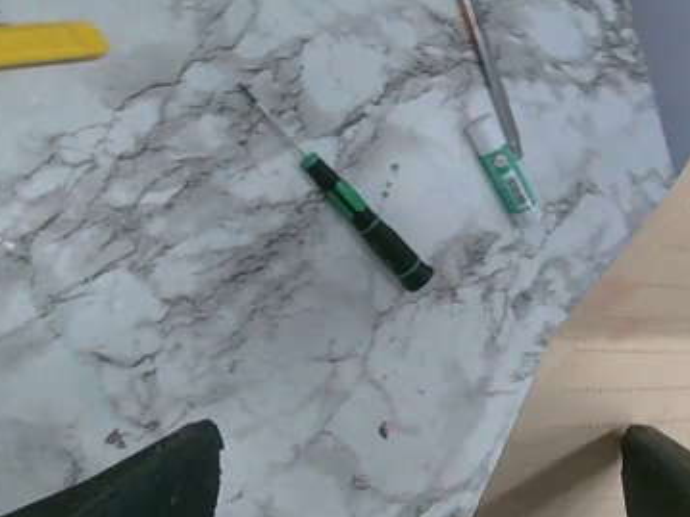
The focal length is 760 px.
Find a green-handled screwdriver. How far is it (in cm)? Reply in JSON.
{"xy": [381, 239], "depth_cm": 42.3}
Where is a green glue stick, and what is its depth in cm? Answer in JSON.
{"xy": [483, 133], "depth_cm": 51.7}
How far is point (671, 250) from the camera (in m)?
0.128
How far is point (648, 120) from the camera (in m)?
0.706
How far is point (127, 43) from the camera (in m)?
0.334
